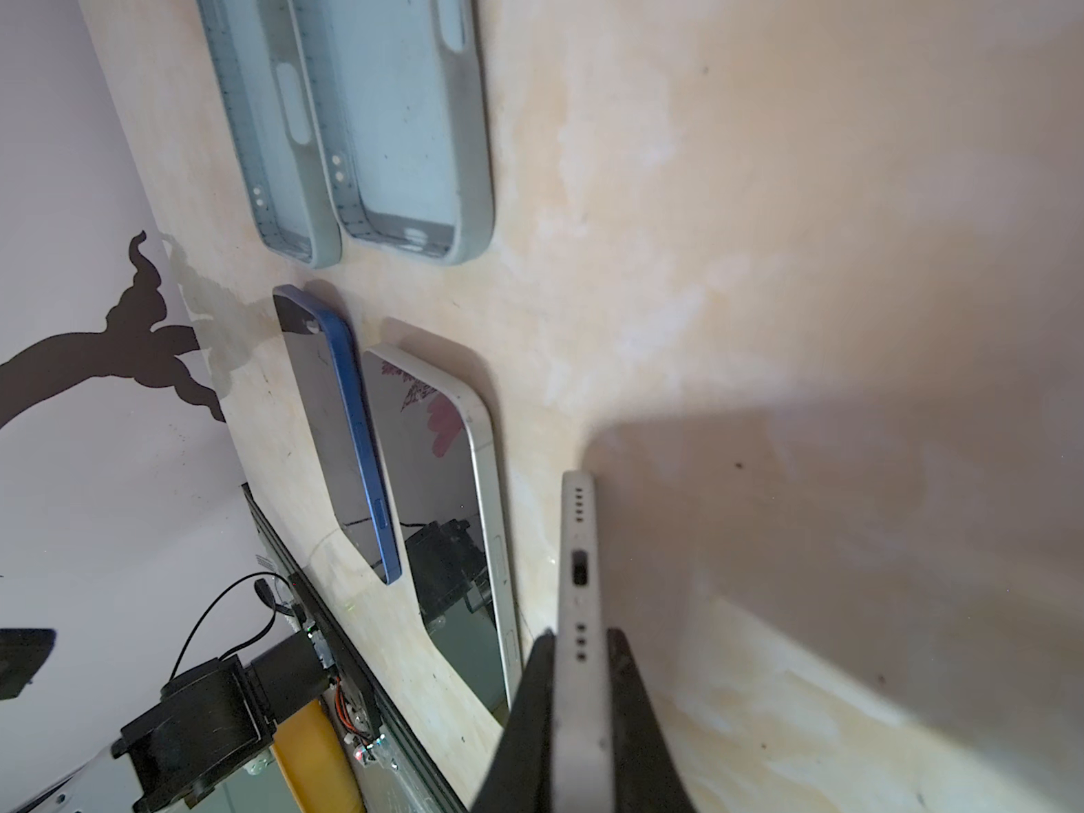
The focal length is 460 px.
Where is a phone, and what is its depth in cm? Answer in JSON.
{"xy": [321, 345], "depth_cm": 19.8}
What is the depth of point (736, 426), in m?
0.084
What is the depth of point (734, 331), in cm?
7.9
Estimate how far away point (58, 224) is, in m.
0.490
